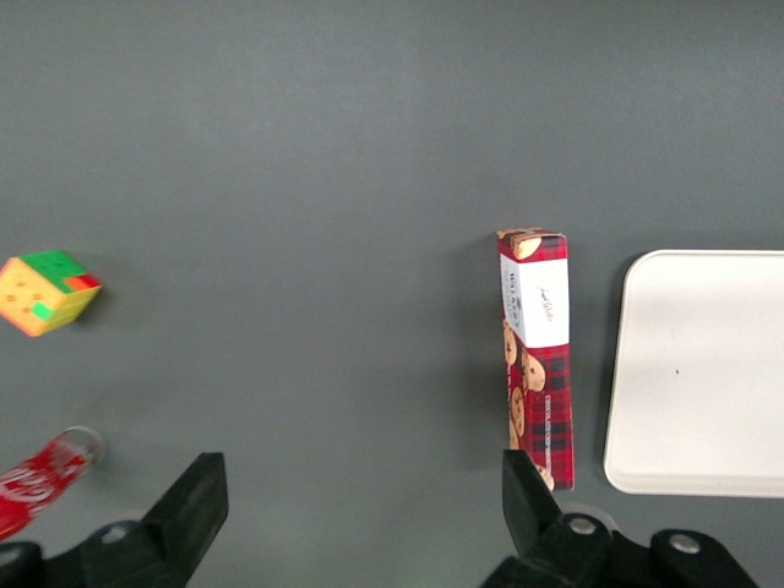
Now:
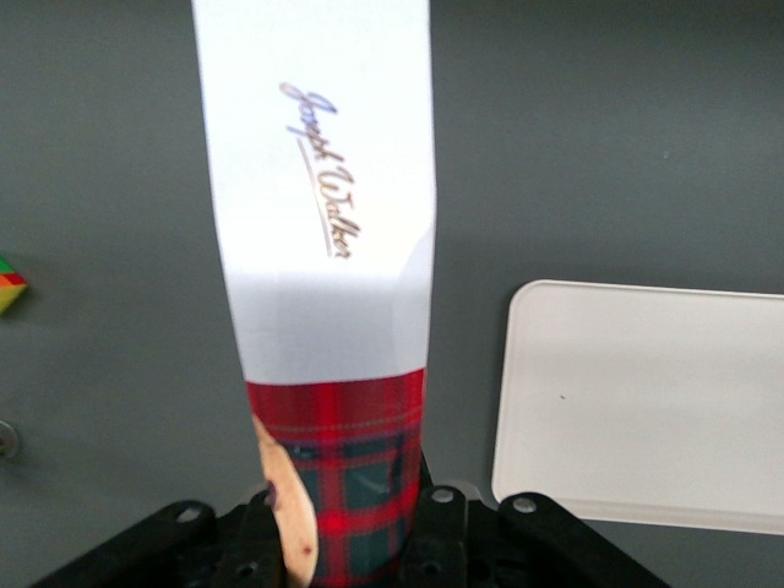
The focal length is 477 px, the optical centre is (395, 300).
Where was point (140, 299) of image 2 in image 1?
[223, 294]
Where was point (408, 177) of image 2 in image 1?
moved
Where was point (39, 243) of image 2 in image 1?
[111, 240]
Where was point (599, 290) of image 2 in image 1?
[723, 257]
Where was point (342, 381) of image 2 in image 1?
moved
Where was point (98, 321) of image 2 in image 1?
[179, 320]
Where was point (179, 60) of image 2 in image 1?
[252, 27]
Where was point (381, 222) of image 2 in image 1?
moved
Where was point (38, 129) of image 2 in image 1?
[101, 115]
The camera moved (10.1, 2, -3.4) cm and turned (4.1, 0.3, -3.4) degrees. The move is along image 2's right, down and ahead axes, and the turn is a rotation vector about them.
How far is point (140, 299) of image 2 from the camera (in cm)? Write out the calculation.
In image 1: (223, 294)
Lens distortion: small
With the camera's turn undone = (223, 294) rotated by (-4.1, -0.3, 3.4) degrees = (220, 318)
Disparity in x = 220 − 140 = 80 px
Pixels from centre = 220 − 395 = -175 px
Depth = (focal length × move right − pixels from centre × move ahead) ÷ disparity = (477 × 10.1 − (-175) × (-3.4)) ÷ 80 = (4817.7 − 595) ÷ 80 = 4222.7 ÷ 80 = 52.8 cm
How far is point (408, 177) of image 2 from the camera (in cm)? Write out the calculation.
In image 1: it moved, so can't triangulate
Depth by eye ≈ 8.1 cm
